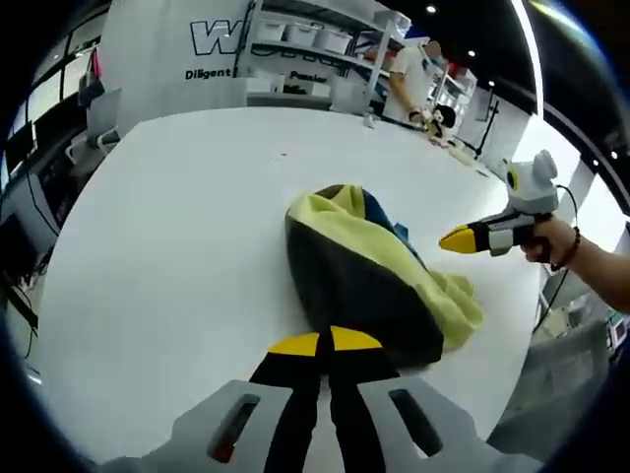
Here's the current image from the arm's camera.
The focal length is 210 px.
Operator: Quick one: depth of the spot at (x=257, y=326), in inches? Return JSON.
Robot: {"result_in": 6.4}
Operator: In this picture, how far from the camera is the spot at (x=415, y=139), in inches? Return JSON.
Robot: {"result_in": 40.2}
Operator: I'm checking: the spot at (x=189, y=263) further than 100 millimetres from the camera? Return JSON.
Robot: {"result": true}
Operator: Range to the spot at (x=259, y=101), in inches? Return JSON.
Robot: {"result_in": 69.1}
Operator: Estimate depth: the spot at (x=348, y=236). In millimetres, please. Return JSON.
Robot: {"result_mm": 176}
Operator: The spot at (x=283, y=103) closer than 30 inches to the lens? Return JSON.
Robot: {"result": false}
